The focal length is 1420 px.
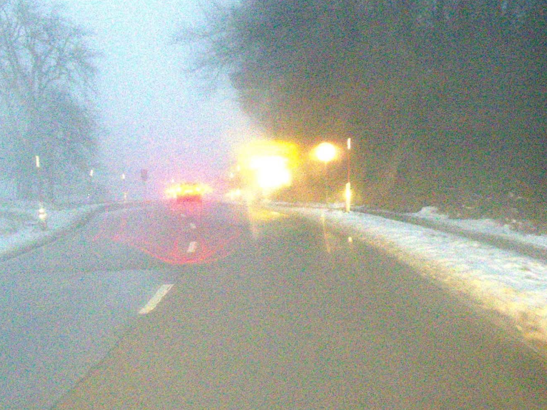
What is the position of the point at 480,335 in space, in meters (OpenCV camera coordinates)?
(1.92, 1.20, 13.14)

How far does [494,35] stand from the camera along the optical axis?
147 ft

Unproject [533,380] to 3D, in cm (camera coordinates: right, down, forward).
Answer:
(194, 130, 1056)

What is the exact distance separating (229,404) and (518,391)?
6.63 feet

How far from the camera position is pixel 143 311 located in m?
15.9

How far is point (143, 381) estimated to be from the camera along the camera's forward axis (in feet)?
35.3

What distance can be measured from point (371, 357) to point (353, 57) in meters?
47.6

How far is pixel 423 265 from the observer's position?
22186 mm

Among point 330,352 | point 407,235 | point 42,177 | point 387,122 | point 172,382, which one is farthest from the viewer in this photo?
point 387,122

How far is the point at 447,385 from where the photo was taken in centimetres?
1005

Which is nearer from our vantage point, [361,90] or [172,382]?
[172,382]

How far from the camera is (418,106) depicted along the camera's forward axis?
176ft

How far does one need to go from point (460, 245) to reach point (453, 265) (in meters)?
4.37

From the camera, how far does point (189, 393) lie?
10045 mm

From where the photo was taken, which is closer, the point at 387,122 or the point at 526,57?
the point at 526,57

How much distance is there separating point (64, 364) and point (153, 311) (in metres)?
4.36

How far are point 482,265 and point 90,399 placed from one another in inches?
476

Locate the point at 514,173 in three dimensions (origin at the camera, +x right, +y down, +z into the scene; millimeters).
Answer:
(7479, -969, 43894)

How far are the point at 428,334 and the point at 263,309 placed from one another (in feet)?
10.6

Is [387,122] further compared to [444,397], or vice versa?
[387,122]

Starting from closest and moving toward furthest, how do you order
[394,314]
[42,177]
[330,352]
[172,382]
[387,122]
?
[172,382] → [330,352] → [394,314] → [42,177] → [387,122]

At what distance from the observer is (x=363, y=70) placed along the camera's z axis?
58561 millimetres

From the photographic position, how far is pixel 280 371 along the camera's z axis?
35.9 ft
